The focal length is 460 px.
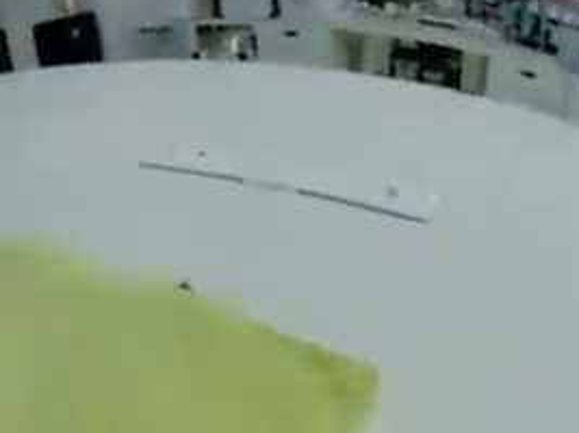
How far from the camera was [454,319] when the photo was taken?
27.5 centimetres

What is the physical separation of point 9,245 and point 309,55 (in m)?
2.17

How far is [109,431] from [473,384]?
192mm

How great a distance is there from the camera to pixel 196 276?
30.4cm

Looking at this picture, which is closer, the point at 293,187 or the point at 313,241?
the point at 313,241

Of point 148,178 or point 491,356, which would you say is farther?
point 148,178

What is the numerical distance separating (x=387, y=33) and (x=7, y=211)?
2.23 m

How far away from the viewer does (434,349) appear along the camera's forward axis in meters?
0.25

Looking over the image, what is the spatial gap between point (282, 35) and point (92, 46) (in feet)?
3.83

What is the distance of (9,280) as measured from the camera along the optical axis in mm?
270

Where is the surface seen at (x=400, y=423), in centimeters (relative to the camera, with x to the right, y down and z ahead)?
(5.8, 9.8, 20.4)

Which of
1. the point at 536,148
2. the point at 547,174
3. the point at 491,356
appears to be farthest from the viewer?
the point at 536,148

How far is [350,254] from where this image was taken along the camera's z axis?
0.33m

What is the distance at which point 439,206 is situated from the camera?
41.1 centimetres

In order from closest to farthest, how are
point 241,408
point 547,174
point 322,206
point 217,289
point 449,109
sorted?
point 241,408 → point 217,289 → point 322,206 → point 547,174 → point 449,109

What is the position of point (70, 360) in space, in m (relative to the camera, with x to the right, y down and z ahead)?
(-0.112, 0.073, 0.207)

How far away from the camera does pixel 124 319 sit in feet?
0.79

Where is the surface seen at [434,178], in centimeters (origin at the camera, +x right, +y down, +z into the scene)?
(15.4, -4.4, 46.7)

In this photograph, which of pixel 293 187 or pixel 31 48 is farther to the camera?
pixel 31 48

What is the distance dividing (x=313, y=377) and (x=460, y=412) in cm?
8.2

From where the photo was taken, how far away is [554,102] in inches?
74.51

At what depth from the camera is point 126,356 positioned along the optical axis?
0.21 meters

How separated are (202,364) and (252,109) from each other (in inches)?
19.93
